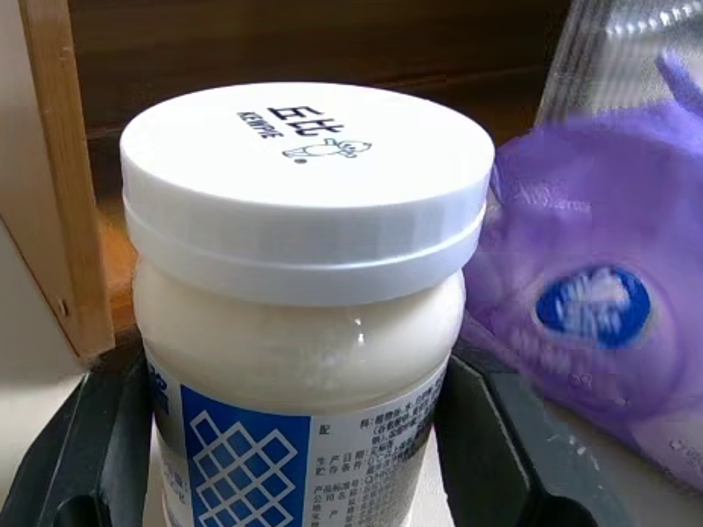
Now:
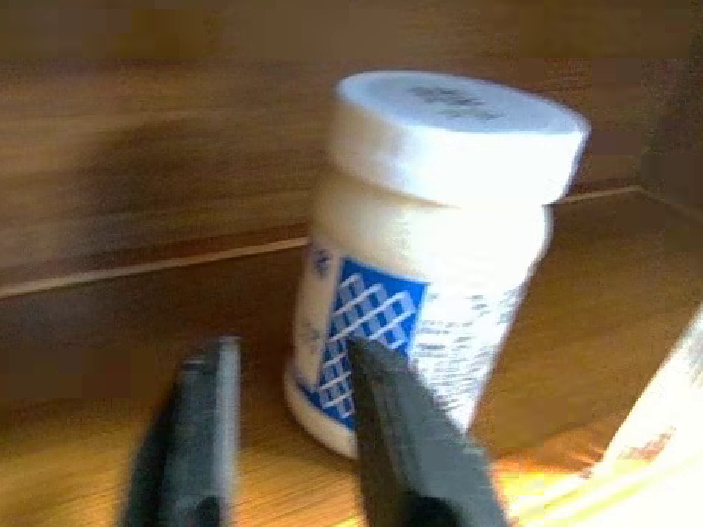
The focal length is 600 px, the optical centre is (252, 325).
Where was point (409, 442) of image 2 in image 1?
on the gripper
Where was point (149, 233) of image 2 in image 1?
hidden
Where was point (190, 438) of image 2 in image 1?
on the gripper
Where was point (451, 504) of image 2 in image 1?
on the gripper
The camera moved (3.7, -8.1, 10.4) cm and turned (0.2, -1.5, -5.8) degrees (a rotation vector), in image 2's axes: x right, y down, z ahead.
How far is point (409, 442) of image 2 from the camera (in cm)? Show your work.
Same point in image 1: it moves with the camera, so can't triangulate
Depth ≈ 8.2 cm
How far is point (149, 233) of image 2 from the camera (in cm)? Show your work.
Same point in image 1: hidden, so can't triangulate
Depth ≈ 26.9 cm
